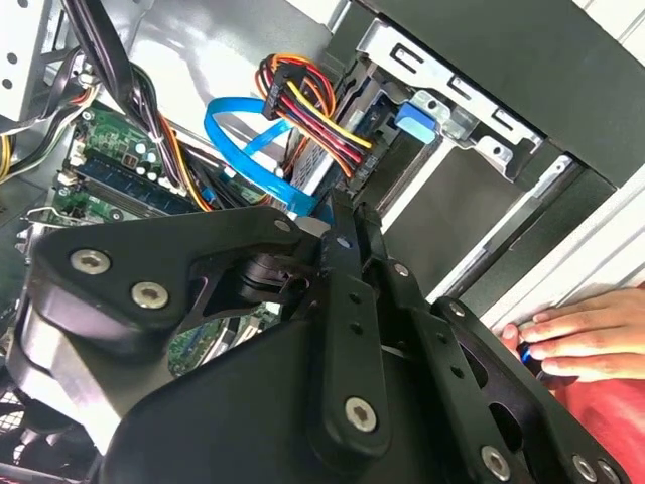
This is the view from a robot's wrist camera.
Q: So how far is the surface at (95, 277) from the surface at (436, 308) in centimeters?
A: Roughly 9.3cm in a straight line.
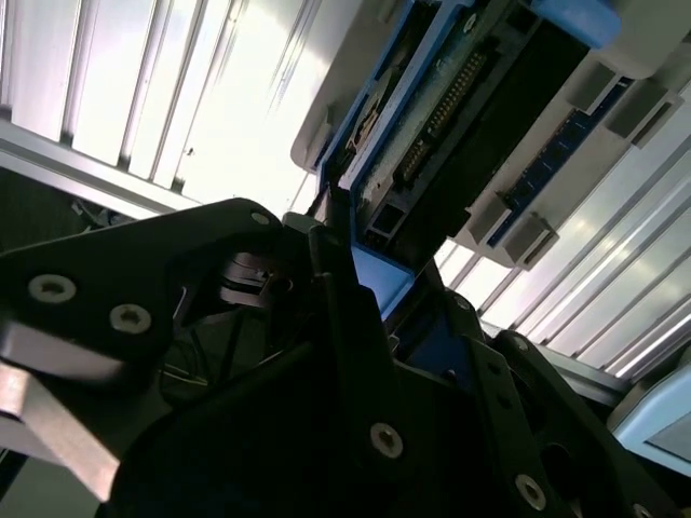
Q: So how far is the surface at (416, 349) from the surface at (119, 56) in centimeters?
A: Roughly 27.1cm in a straight line.
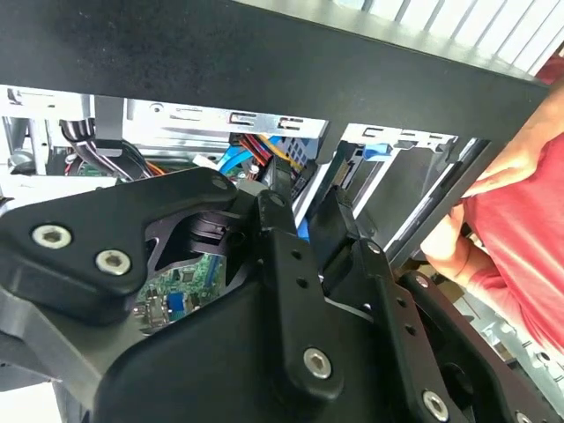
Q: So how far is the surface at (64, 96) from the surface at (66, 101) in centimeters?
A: Roughly 0.2cm in a straight line.
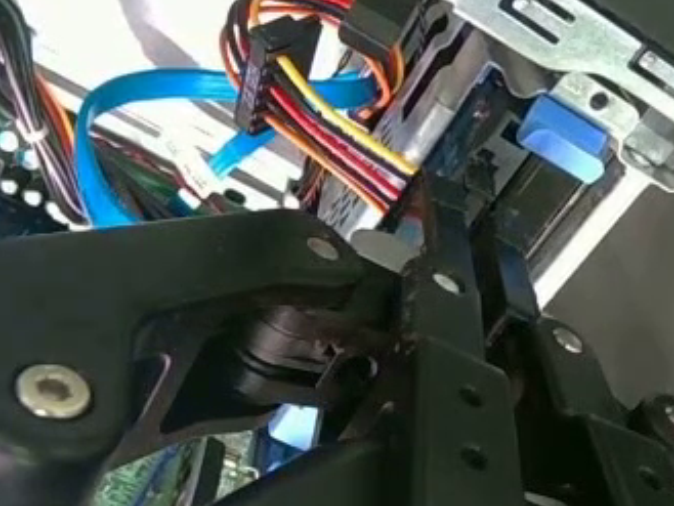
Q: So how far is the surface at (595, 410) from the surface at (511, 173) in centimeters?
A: Roughly 6.4cm in a straight line.
